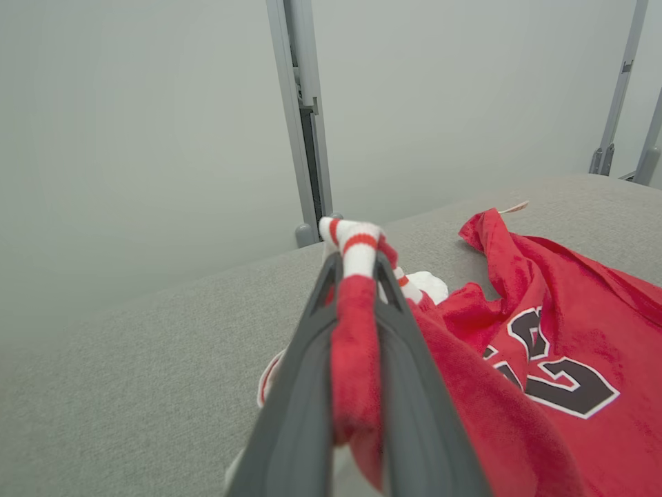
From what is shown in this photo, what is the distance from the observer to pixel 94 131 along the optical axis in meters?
0.56

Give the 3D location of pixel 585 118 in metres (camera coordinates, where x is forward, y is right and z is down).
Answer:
(0.929, 0.766, -0.394)

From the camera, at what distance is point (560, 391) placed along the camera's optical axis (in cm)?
20.5

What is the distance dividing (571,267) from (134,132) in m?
0.65

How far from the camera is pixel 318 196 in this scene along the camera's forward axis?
0.79 metres

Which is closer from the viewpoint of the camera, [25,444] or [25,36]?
[25,444]

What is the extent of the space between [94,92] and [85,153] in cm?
9.7

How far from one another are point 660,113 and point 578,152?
0.834 feet

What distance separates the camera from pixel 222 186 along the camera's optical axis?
667 millimetres

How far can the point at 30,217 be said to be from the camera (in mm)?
577

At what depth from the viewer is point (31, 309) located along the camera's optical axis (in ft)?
2.10

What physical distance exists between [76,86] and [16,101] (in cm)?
8.2

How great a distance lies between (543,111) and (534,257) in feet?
2.58

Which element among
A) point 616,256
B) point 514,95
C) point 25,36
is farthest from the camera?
point 514,95

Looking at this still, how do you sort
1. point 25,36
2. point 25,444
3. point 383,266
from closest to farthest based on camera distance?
1. point 383,266
2. point 25,444
3. point 25,36

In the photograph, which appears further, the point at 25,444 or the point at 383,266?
the point at 25,444

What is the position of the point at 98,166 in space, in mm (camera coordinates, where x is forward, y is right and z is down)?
(581, -381, -135)

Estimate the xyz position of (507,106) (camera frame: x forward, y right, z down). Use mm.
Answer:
(820, 454, -367)

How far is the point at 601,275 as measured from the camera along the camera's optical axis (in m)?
0.28

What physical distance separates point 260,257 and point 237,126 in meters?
0.28

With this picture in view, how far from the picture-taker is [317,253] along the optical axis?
43.6 cm

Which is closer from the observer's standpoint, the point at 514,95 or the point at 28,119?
the point at 28,119

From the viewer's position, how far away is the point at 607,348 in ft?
0.73
